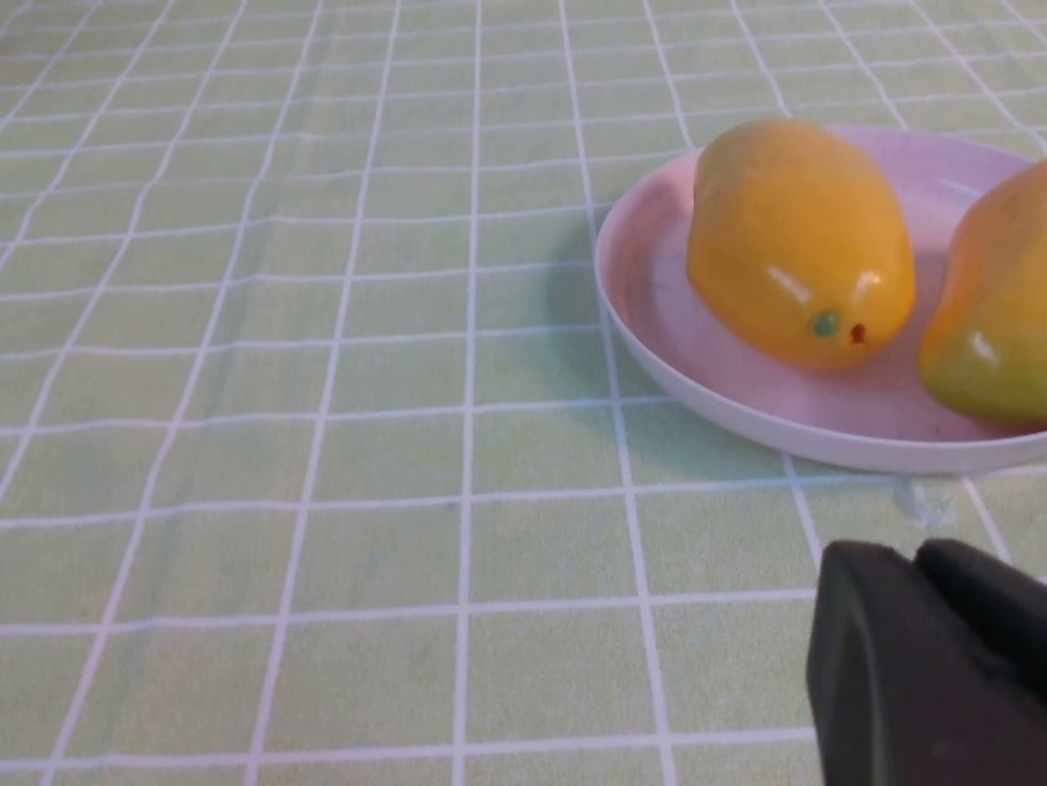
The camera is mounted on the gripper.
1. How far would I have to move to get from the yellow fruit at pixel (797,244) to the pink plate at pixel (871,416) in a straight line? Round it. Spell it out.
Six centimetres
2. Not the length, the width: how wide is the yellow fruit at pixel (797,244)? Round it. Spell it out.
Seven centimetres
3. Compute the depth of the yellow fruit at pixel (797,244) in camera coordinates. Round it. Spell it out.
Twenty-nine centimetres
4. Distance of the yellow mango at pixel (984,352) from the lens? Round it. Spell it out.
Twenty-seven centimetres
